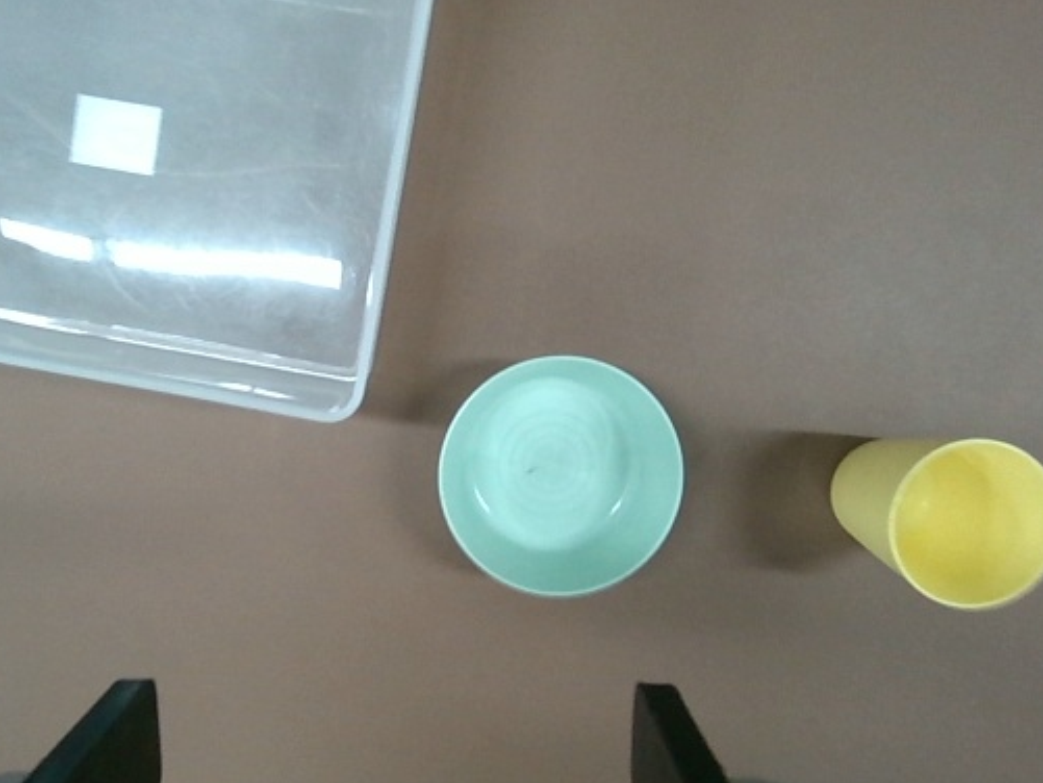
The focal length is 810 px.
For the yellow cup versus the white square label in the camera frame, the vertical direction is down.
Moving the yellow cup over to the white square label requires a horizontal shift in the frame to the left.
